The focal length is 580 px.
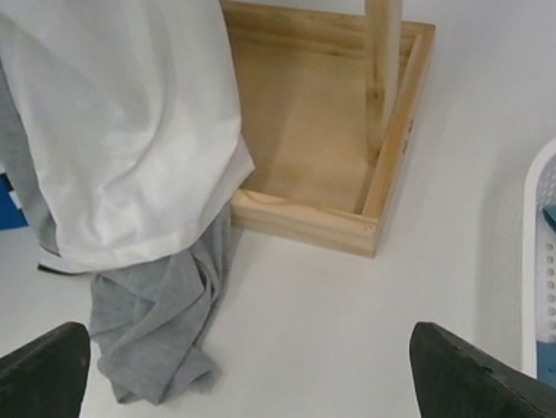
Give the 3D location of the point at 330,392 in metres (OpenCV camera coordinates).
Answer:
(0.045, 0.157, 0.482)

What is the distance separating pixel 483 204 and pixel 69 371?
0.482 metres

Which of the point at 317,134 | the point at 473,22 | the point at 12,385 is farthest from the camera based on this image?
the point at 473,22

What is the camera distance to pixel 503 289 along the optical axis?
1.650 ft

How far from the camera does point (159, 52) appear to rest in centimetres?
46.3

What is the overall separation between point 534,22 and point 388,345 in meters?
0.389

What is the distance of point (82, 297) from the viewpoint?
55.9 cm

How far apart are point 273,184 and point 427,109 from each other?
0.581ft

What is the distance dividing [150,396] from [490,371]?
42.6cm

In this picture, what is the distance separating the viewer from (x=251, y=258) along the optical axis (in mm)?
552

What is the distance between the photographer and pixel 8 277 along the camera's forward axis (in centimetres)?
58.3

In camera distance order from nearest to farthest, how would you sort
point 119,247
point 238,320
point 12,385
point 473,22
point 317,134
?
point 12,385 < point 119,247 < point 238,320 < point 317,134 < point 473,22

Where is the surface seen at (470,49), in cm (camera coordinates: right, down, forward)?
(20.5, -16.9, 63.0)

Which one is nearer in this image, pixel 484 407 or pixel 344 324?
pixel 484 407

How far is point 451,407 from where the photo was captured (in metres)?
0.117

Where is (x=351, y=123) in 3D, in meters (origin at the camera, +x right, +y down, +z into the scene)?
(0.075, -0.086, 0.601)

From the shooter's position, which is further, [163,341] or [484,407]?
[163,341]

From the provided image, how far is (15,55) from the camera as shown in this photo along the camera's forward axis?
16.90 inches

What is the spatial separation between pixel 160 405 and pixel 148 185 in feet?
0.640

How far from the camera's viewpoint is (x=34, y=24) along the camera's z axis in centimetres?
40.1

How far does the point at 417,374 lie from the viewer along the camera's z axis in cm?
14.3

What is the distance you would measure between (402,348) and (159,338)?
21.3cm
